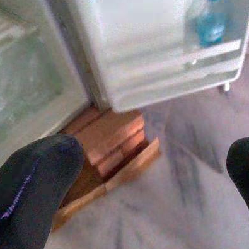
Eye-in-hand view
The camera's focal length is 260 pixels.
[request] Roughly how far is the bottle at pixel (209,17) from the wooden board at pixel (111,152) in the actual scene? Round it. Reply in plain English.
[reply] Around 48 cm, point to point.
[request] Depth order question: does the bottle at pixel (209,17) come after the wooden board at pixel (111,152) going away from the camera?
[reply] no
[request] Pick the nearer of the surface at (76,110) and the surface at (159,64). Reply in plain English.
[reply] That would be the surface at (159,64).
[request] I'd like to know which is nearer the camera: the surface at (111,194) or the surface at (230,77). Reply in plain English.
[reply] The surface at (230,77) is nearer.
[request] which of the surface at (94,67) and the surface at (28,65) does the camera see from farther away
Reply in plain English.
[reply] The more distant is the surface at (28,65).
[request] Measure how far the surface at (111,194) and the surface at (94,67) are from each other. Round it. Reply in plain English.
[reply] 46 cm or so.
